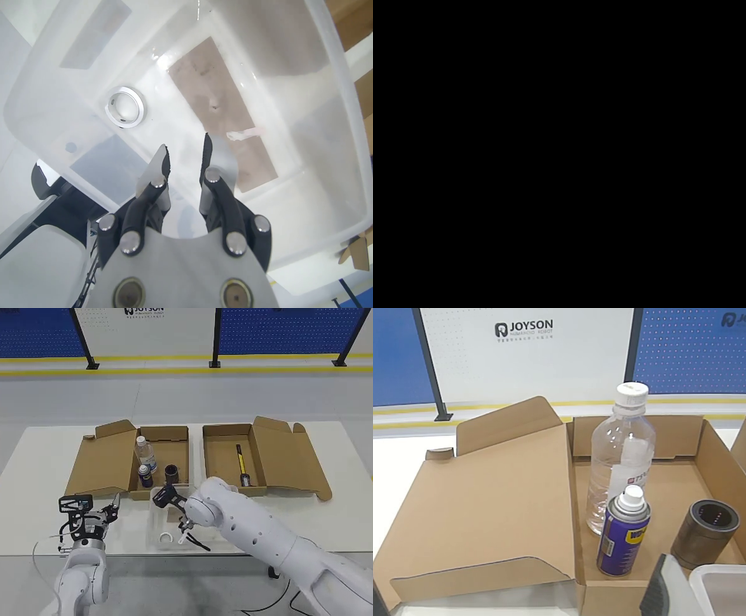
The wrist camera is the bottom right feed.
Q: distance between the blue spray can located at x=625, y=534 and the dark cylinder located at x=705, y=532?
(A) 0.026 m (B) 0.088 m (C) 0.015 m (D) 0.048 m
B
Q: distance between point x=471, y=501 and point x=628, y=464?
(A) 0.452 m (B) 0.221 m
B
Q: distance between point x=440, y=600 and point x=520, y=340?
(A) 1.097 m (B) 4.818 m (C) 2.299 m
C
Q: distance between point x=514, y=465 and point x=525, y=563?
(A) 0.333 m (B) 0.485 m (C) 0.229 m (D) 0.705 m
C
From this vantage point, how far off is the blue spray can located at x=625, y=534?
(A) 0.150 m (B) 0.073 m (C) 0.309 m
C
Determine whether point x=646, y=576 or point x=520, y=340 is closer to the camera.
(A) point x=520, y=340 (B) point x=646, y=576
B
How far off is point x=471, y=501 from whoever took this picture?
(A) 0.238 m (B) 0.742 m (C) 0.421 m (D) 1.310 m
C
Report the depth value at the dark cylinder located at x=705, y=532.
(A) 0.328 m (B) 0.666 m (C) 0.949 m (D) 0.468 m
A
